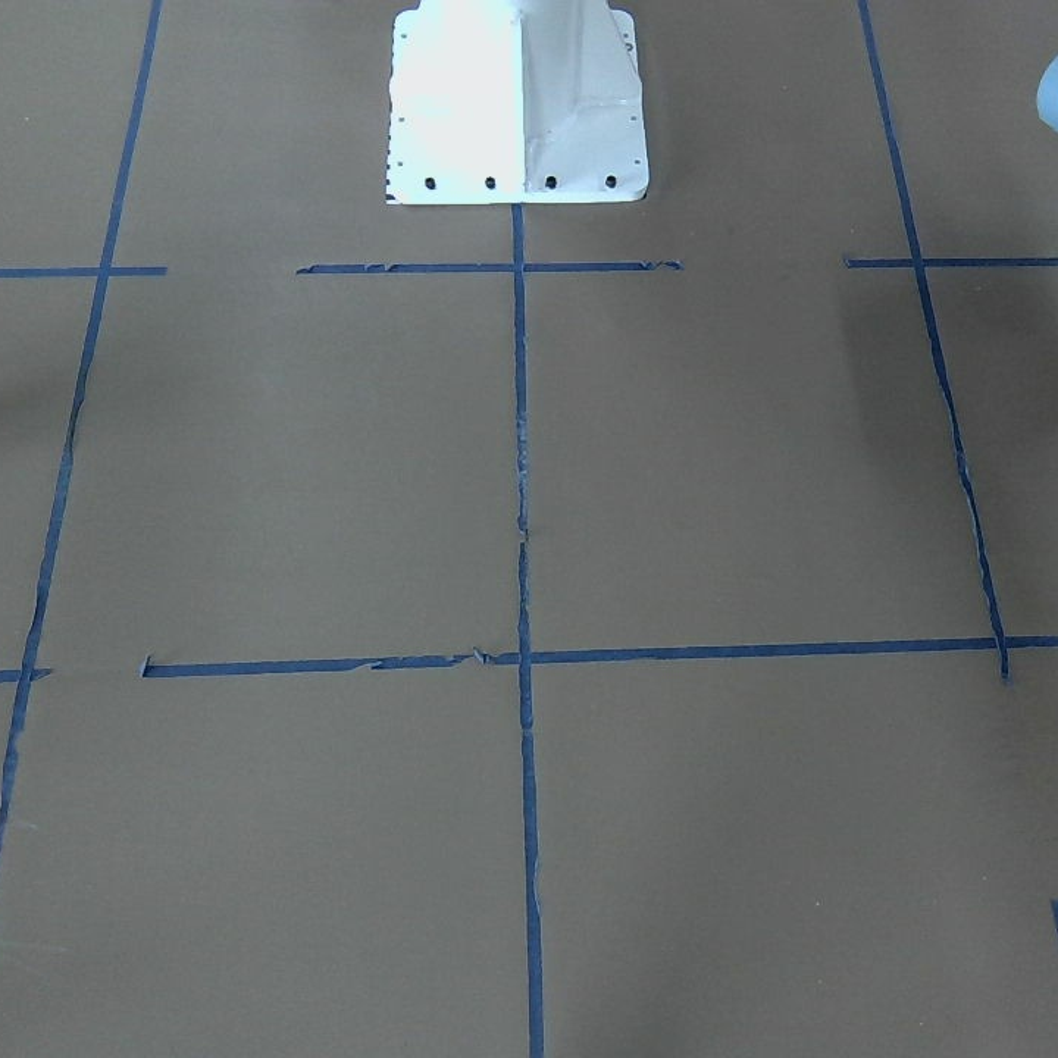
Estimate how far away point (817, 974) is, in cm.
74.9
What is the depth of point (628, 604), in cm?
85.4
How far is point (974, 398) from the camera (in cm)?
96.4
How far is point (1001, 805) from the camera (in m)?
0.807
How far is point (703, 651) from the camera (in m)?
0.844
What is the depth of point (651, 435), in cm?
92.5
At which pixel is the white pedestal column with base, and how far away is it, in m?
(491, 102), 1.000 m
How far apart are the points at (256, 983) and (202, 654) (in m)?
0.255
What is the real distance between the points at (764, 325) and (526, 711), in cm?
44.1
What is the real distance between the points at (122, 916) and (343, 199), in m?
0.684
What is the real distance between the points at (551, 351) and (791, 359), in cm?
22.9
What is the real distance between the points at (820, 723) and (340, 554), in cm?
42.5
